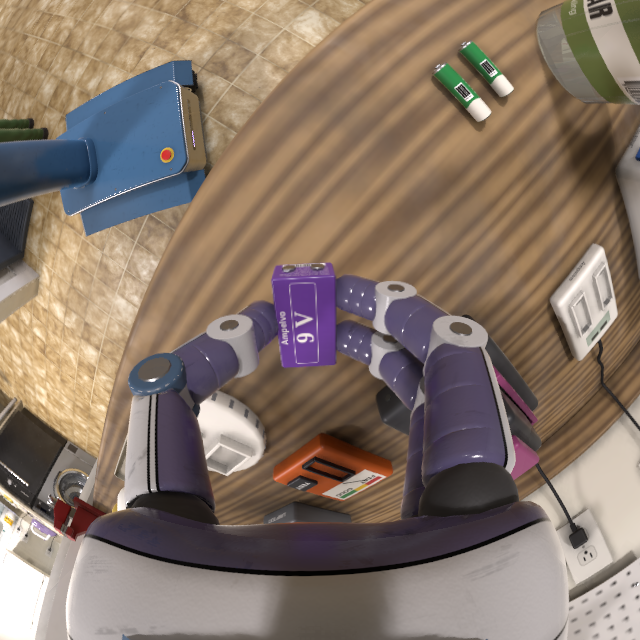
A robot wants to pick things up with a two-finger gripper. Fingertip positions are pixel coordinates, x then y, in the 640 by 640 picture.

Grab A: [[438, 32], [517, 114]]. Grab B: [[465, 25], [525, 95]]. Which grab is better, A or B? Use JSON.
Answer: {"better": "A", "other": "misses"}

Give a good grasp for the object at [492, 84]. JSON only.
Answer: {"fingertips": [[471, 81], [494, 60]]}

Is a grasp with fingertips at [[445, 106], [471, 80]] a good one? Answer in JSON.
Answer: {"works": true}

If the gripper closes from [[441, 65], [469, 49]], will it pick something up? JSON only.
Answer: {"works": false, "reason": "finger_hits_object"}

